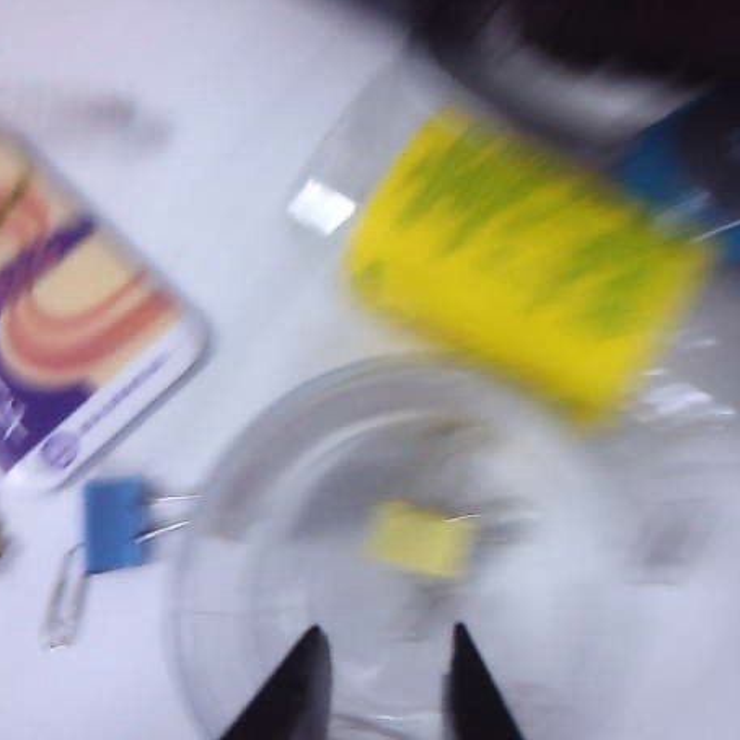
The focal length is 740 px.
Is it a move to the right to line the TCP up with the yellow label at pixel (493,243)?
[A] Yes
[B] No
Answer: A
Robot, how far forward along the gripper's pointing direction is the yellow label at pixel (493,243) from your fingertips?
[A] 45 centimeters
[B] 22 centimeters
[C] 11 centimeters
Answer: C
